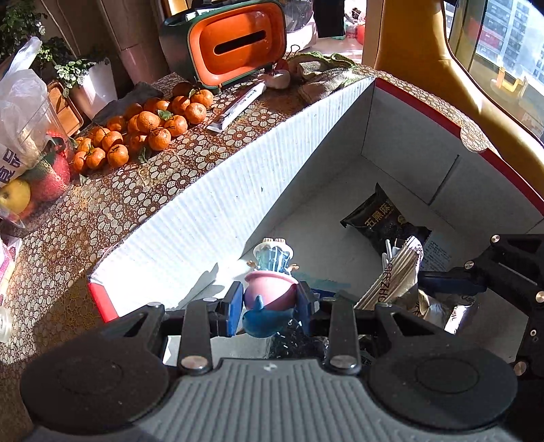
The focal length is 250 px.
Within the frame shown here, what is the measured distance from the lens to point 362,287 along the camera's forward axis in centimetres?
20.7

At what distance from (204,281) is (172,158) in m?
0.193

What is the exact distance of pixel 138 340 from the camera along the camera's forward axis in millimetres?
66

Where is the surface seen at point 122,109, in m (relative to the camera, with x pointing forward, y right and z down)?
(0.401, -0.288, -0.229)

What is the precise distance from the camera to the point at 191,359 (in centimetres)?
6.0

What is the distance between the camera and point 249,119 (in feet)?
1.132

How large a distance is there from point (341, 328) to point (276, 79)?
0.395 metres

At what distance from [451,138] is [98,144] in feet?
1.568

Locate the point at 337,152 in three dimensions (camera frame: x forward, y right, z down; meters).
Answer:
(0.237, 0.067, -0.073)

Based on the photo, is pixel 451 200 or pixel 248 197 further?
pixel 451 200

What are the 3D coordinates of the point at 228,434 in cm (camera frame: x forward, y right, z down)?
(3.7, -0.8, 4.0)

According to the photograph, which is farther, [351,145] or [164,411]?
[351,145]

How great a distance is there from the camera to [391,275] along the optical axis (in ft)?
0.519

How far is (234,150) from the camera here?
315 millimetres

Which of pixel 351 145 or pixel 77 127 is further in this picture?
pixel 77 127

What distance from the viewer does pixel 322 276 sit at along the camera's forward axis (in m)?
0.217

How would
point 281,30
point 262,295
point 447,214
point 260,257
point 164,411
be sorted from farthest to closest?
1. point 281,30
2. point 447,214
3. point 260,257
4. point 262,295
5. point 164,411

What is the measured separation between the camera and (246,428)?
0.038 m

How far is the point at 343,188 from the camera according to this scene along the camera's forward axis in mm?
260

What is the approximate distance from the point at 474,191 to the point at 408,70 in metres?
0.478

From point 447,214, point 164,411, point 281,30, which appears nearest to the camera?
point 164,411

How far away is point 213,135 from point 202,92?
9.2 cm

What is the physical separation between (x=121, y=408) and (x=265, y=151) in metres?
0.161
